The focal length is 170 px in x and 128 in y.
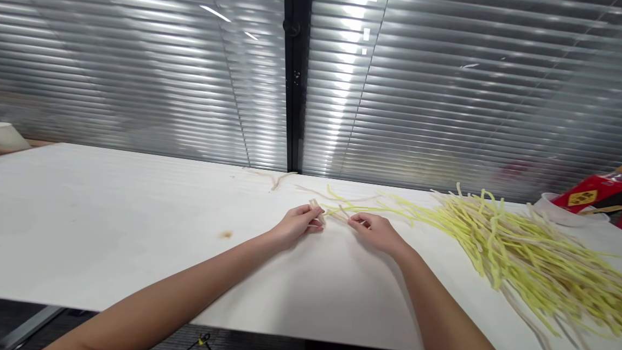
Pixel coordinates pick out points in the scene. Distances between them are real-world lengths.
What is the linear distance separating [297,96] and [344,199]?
37.2cm

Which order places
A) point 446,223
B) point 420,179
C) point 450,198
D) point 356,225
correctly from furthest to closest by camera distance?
point 420,179 → point 450,198 → point 446,223 → point 356,225

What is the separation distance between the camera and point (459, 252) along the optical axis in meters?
0.33

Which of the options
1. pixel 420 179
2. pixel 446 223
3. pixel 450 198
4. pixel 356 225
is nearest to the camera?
pixel 356 225

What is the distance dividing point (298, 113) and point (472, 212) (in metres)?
0.56

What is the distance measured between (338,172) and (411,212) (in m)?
0.30

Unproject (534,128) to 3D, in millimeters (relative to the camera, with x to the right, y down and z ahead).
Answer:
(619, -171, 407)

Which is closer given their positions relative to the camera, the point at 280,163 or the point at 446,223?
the point at 446,223

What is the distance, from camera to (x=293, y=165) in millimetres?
586

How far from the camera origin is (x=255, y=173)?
1.908 feet

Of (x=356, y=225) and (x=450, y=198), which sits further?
(x=450, y=198)

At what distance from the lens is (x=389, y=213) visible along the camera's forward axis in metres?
0.39

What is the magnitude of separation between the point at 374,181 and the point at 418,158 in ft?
0.59

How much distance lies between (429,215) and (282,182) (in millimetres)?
428

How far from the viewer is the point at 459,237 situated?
1.163ft

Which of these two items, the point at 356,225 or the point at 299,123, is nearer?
the point at 356,225

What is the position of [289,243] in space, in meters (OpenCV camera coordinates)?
(-0.035, 0.153, 0.286)

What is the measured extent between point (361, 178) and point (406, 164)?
0.537 feet

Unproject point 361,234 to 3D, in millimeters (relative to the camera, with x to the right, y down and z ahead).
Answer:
(98, 151, 311)

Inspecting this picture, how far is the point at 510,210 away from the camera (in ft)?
1.50

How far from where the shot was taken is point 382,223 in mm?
299

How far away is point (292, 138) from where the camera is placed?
51.7 centimetres

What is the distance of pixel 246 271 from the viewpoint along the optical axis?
259mm
